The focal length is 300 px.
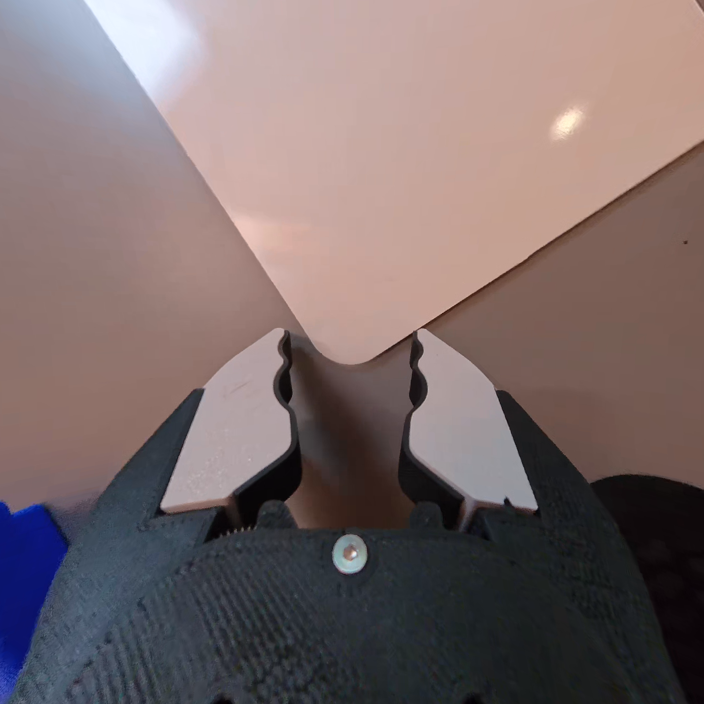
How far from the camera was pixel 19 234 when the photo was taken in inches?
5.91

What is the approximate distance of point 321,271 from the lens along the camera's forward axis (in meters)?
0.146

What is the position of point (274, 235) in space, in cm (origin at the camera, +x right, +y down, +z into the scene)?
(-3.8, -5.7, 14.6)

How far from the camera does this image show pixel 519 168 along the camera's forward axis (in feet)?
0.461

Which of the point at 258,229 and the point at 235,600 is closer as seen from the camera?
the point at 235,600

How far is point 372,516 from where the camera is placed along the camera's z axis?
150 millimetres

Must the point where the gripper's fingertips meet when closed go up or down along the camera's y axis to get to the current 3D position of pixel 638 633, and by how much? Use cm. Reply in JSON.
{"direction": "down", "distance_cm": 5.2}

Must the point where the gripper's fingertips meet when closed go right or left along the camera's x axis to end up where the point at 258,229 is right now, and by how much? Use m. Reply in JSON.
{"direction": "left", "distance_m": 0.046}

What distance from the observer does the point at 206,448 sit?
7.2cm

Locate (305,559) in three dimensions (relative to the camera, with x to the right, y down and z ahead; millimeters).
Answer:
(-8, 34, 49)

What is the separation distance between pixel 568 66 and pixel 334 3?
0.373 feet

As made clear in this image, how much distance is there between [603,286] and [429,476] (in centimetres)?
14.1

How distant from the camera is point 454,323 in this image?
0.146m

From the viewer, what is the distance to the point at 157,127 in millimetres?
146

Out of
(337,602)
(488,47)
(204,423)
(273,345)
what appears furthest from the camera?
(488,47)

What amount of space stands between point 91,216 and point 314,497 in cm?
18.1

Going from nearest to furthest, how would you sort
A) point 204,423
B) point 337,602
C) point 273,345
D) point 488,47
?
point 337,602, point 204,423, point 273,345, point 488,47

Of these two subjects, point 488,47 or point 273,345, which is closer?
point 273,345

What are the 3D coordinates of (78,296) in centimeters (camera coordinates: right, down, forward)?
(-13.9, -2.8, 15.0)

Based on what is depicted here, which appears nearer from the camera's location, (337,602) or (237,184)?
(337,602)

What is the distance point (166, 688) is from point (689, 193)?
0.239 metres

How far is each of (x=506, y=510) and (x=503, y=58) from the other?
0.628ft

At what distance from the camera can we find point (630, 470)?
0.145 meters

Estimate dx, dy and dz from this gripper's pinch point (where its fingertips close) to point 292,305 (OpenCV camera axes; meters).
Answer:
(-0.029, -0.014, 0.003)

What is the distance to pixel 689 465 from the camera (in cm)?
14.4

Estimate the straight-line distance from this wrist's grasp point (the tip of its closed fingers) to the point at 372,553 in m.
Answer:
0.104

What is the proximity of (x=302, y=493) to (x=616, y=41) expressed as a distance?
262 mm
